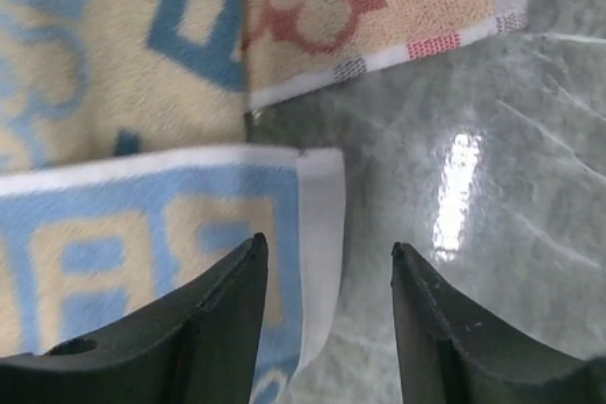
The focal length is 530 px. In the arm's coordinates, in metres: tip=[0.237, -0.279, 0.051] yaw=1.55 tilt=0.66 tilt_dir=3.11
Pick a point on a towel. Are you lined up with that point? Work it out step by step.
Towel: at (114, 6)
Where the gripper would land if lowered straight down: (332, 221)
Gap right in the image ≈ -0.061 m
Gap up in the image ≈ 0.068 m
Image right, in the arm's axes = (cos(yaw), sin(yaw)) = (cos(1.55), sin(1.55)) = (0.021, 1.000)
Image up, in the arm's axes = (-sin(yaw), cos(yaw)) = (-1.000, 0.021)
Move = gap right × image right + gap up × image up = -0.061 × (0.021, 1.000) + 0.068 × (-1.000, 0.021) = (-0.069, -0.060) m
New position = tip + move = (0.237, -0.279) + (-0.069, -0.060) = (0.168, -0.339) m
Length of the move = √((-0.069)² + (-0.060)²) = 0.091 m
Lined up (within 0.02 m)? 0.091 ≥ 0.02, so no
